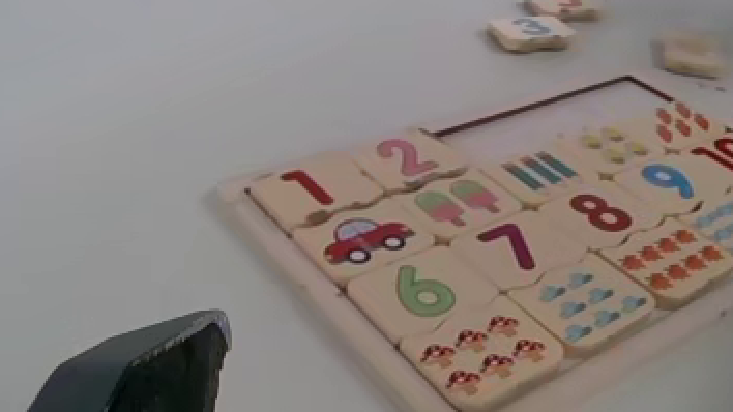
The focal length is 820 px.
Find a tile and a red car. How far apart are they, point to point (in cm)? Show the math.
Tile: pixel (587, 301), depth ~ 22.7 cm
Red car: pixel (363, 239), depth ~ 23.9 cm
Difference in the image plane ~ 6.5 cm
Depth difference = 23.9 - 22.7 = 1.2 cm
Distance = sqrt(difference in the image plane**2 + depth difference**2) = sqrt(6.5**2 + 1.2**2) = 6.6 cm
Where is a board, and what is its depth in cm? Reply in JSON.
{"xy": [500, 290], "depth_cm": 22.7}
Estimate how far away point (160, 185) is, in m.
0.257
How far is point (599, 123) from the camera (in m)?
0.321
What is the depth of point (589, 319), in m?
0.221
